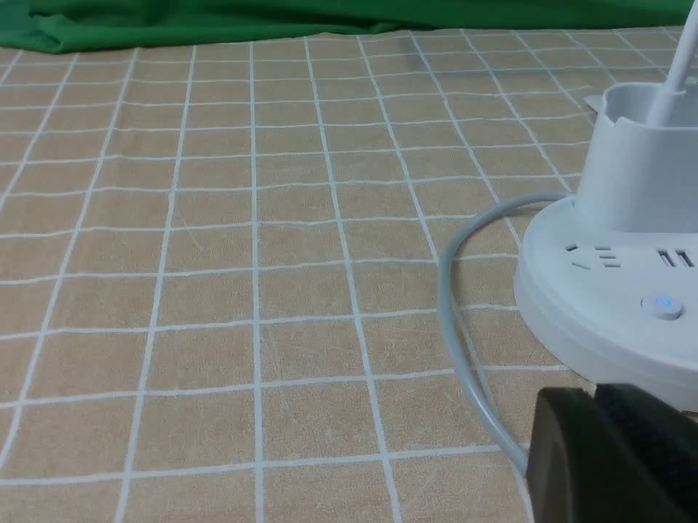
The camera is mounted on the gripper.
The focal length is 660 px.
lens-to-pixel <541, 54> distance (cm):
59
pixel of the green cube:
not visible
